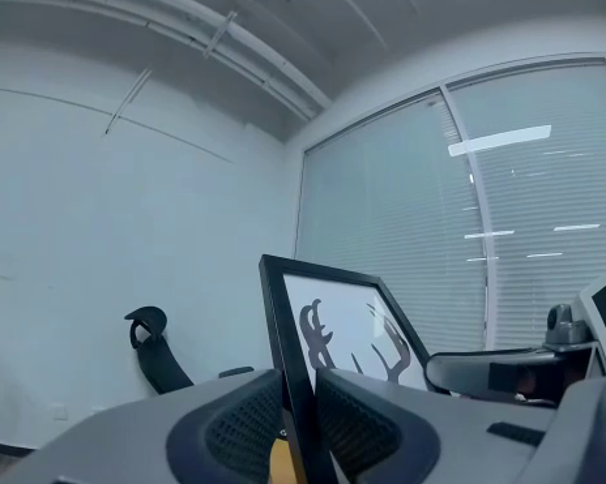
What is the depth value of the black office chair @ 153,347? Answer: Looks like 80.8 cm.
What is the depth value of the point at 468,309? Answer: Looks like 67.4 cm.
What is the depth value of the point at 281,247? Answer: Looks like 168.6 cm.
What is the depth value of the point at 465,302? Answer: Looks like 69.2 cm.
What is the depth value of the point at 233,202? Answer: Looks like 158.1 cm.
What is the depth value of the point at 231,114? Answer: Looks like 171.0 cm.
